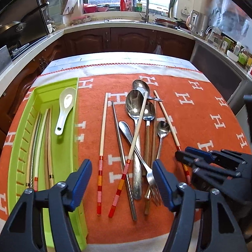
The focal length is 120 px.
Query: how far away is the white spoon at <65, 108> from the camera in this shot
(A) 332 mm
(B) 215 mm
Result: B
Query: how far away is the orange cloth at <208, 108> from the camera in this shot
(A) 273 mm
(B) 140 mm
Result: A
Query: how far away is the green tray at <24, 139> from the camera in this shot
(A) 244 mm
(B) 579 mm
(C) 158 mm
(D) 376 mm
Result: C
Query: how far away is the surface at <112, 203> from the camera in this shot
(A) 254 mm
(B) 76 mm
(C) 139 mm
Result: C
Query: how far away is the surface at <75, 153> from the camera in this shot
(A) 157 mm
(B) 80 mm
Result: A
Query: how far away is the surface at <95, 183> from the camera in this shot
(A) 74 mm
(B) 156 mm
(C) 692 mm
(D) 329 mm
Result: B
